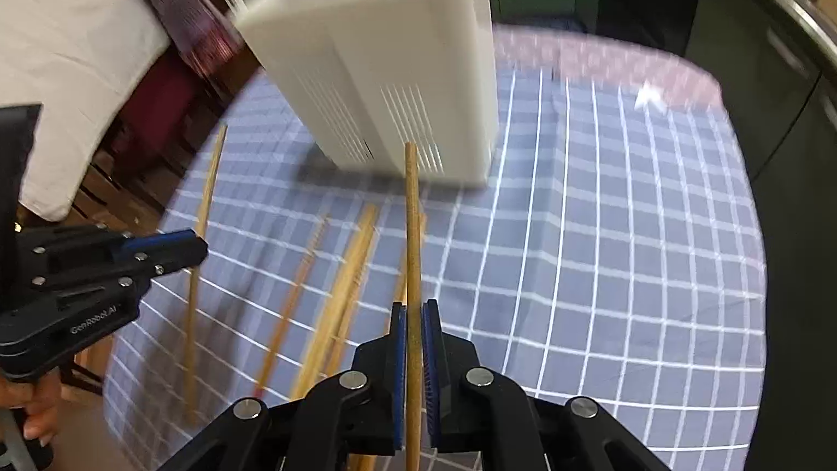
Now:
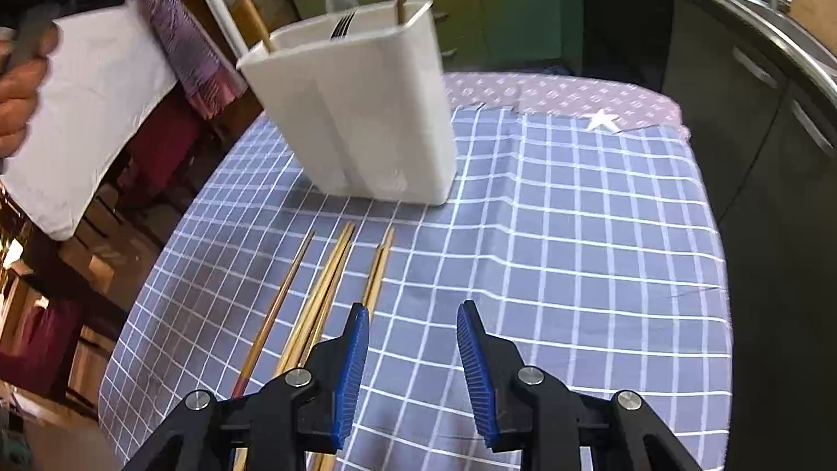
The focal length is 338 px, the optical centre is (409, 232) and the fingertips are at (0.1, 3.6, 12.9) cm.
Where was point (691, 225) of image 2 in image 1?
[738, 224]
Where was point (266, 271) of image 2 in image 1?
[280, 262]
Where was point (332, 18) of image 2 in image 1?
out of view
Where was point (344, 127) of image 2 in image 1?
[368, 93]
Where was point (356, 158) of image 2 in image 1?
[381, 130]
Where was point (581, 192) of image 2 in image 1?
[633, 180]
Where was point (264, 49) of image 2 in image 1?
[271, 6]
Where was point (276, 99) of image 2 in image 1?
[283, 60]
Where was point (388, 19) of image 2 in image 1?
out of view
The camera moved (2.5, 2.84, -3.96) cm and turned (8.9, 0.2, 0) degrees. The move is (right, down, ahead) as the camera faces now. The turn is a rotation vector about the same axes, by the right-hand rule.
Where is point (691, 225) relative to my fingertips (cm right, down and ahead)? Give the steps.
Same point in image 1: (738, 224)
Lens distortion: noticeable, but triangulation still works here
Without the rotation = (738, 224) rotated by (-8.9, -0.2, 0) degrees = (738, 277)
Parallax in y = 277 − 225 = 52 px
Pixels from centre = 277 − 232 = 45 px
Depth = (focal length × move down − pixels from centre × move ahead) ÷ parallax = (338 × 2.84 − 45 × (-3.96)) ÷ 52 = (959.92 − (-178.2)) ÷ 52 = 1138.12 ÷ 52 = 21.9 cm
Right of the camera ≈ 24.8 cm
Down from the camera ≈ -0.7 cm
From the fingertips = (right, down, depth) − fingertips = (24.8, -0.7, 21.9) − (0.1, 3.6, 12.9) = (24.7, -4.3, 9.0) cm
Between the fingers? no
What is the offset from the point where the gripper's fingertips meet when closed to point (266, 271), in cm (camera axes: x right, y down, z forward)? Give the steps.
Same point in image 1: (280, 262)
Lens distortion: small
Without the rotation = (280, 262) rotated by (-8.9, -0.2, 0) degrees = (275, 316)
Parallax in y = 316 − 271 = 45 px
Pixels from centre = 316 − 232 = 84 px
Depth = (focal length × move down − pixels from centre × move ahead) ÷ parallax = (338 × 2.84 − 84 × (-3.96)) ÷ 45 = (959.92 − (-332.64)) ÷ 45 = 1292.56 ÷ 45 = 28.7 cm
Right of the camera ≈ -13.0 cm
Down from the camera ≈ 3.5 cm
From the fingertips = (right, down, depth) − fingertips = (-13.0, 3.5, 28.7) − (0.1, 3.6, 12.9) = (-13.1, -0.1, 15.8) cm
Between the fingers? no
